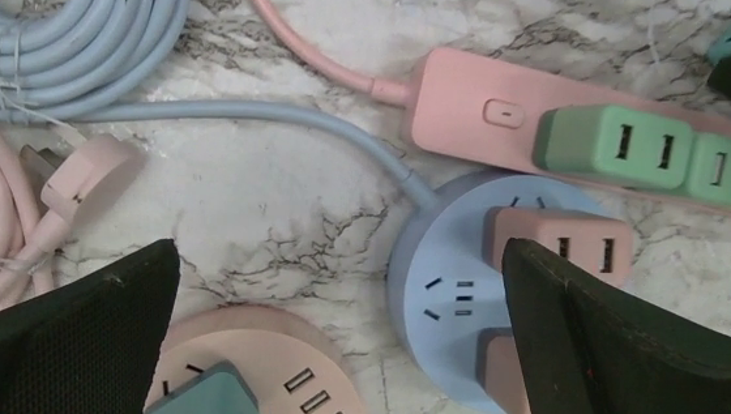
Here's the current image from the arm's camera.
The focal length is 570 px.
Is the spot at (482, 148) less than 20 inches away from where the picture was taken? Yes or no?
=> yes
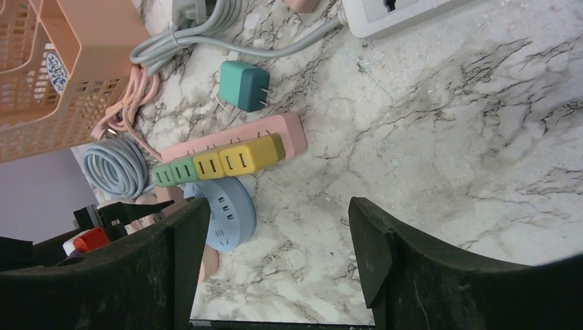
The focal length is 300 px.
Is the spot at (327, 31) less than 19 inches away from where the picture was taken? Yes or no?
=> yes
